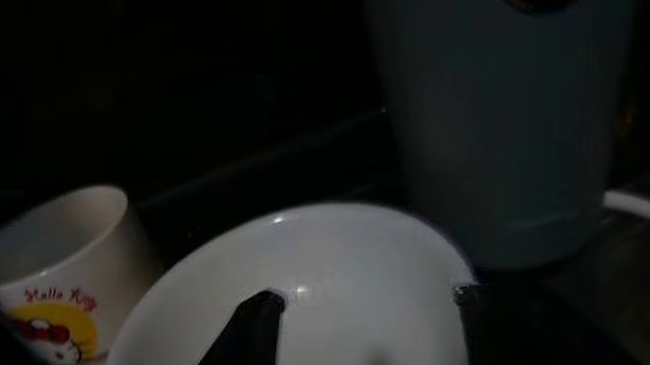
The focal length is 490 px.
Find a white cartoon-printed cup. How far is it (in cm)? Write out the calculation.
Pixel: (64, 272)
Endpoints: (16, 335), (135, 217)
Size in pixels = sqrt((135 - 16)^2 + (335 - 217)^2) = 168 px
Actual size ≈ 7.7 cm
Depth = focal length * actual size / size in pixels = 490 * 7.7 / 168 = 22.5 cm
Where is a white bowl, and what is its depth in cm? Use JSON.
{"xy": [373, 359], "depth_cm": 21.8}
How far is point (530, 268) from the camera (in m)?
0.25
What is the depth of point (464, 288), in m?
0.10
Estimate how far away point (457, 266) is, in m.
0.20
